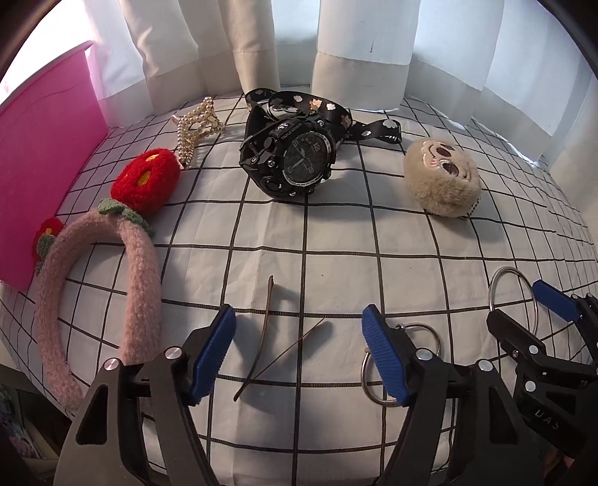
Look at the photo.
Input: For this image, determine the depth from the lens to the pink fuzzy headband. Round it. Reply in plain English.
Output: Relative to the camera, the pink fuzzy headband sits at a depth of 4in.
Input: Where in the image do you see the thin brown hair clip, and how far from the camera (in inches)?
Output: (265, 321), 5in
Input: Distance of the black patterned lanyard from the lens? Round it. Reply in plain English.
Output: The black patterned lanyard appears at a camera distance of 7in.
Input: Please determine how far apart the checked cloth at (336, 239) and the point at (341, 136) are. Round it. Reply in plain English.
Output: The segment joining the checked cloth at (336, 239) and the point at (341, 136) has a length of 4in.
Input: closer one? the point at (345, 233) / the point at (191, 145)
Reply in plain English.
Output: Between the point at (345, 233) and the point at (191, 145), the one closer to the camera is the point at (345, 233).
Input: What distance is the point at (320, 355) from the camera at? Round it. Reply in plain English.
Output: The point at (320, 355) appears at a camera distance of 4in.
